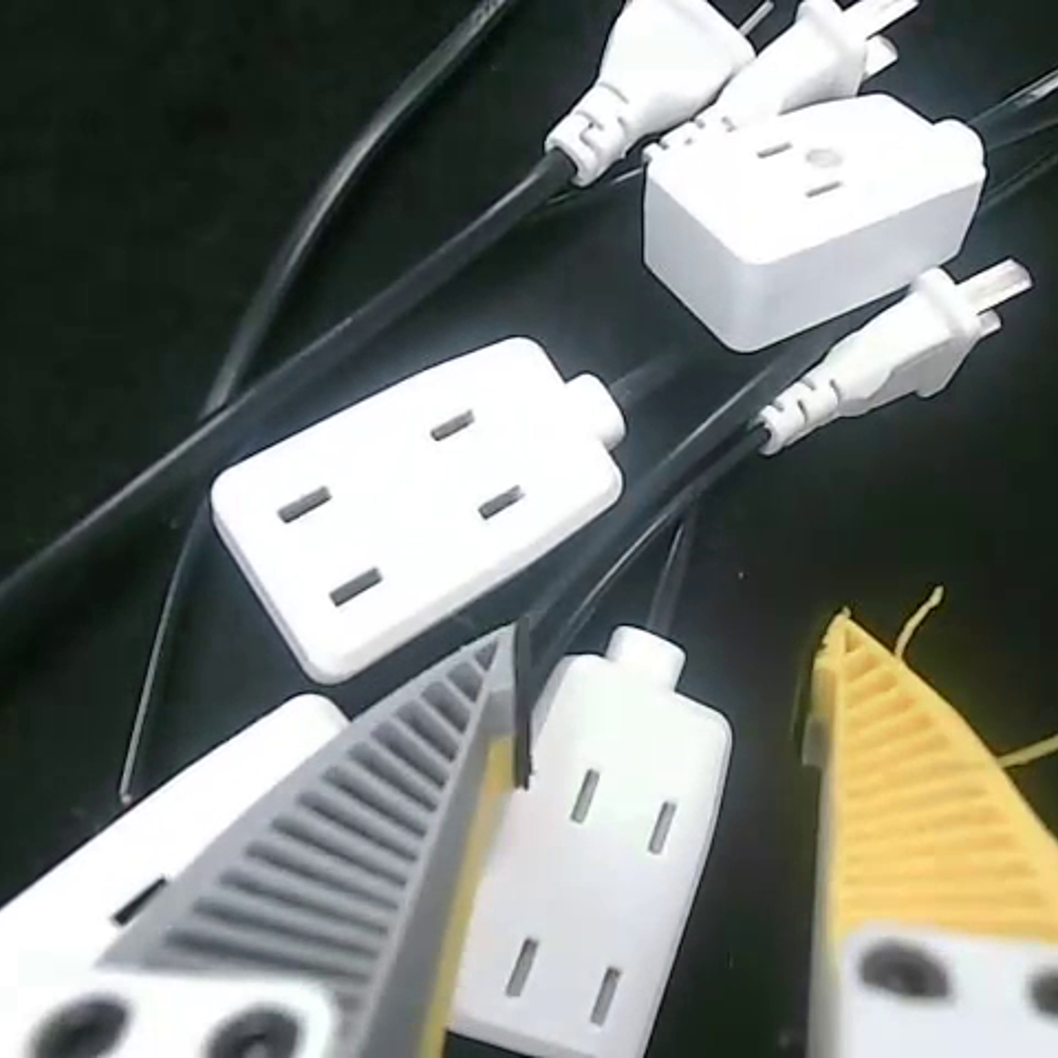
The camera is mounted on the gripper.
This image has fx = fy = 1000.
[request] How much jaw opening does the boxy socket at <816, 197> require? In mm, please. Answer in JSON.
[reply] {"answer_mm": 32}
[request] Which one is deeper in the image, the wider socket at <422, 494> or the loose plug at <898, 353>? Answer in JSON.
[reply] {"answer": "loose plug"}
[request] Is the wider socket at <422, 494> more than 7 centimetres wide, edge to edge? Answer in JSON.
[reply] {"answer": false}
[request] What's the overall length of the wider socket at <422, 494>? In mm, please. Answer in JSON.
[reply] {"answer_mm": 57}
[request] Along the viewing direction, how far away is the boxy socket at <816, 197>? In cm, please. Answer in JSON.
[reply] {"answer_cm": 14.8}
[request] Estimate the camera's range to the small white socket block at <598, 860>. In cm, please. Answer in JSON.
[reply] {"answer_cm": 13.0}
